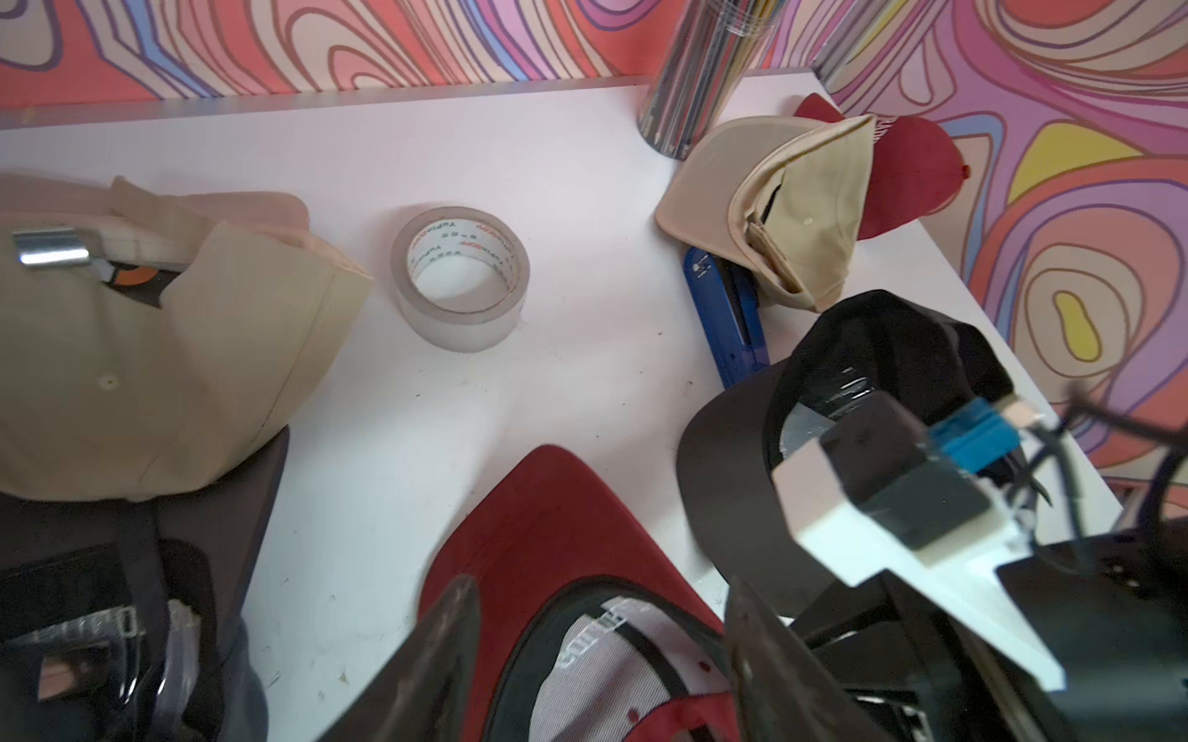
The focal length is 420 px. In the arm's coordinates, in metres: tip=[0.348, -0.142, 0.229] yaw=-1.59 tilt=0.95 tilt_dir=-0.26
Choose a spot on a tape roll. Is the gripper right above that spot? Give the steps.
Tape roll: pixel (451, 323)
Going straight down, the gripper lands at: (497, 583)
Error right in the picture ≈ -0.050 m
Error up in the picture ≈ 0.155 m
Picture right, in the arm's axes = (cos(yaw), sin(yaw)) = (cos(-1.59), sin(-1.59)) = (-0.019, -1.000)
Picture up, in the arm's axes = (-sin(yaw), cos(yaw)) = (1.000, -0.019)
Move = error right × picture right + error up × picture up = -0.050 × (-0.019, -1.000) + 0.155 × (1.000, -0.019) = (0.156, 0.047) m
Target = tip + move = (0.348, -0.142) + (0.156, 0.047) = (0.504, -0.095) m
Distance to move = √(0.156² + 0.047²) = 0.163 m
Lined up (within 0.02 m)? 0.163 ≥ 0.02, so no
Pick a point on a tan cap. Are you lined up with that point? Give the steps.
Tan cap: pixel (765, 196)
Going straight down, the gripper lands at: (497, 583)
Error right in the picture ≈ 0.229 m
Error up in the picture ≈ 0.328 m
Picture right, in the arm's axes = (cos(yaw), sin(yaw)) = (cos(-1.59), sin(-1.59)) = (-0.019, -1.000)
Picture up, in the arm's axes = (-sin(yaw), cos(yaw)) = (1.000, -0.019)
Move = error right × picture right + error up × picture up = 0.229 × (-0.019, -1.000) + 0.328 × (1.000, -0.019) = (0.324, -0.235) m
Target = tip + move = (0.348, -0.142) + (0.324, -0.235) = (0.672, -0.377) m
Distance to move = √(0.324² + (-0.235)²) = 0.400 m
Lined up (within 0.02 m)? 0.400 ≥ 0.02, so no
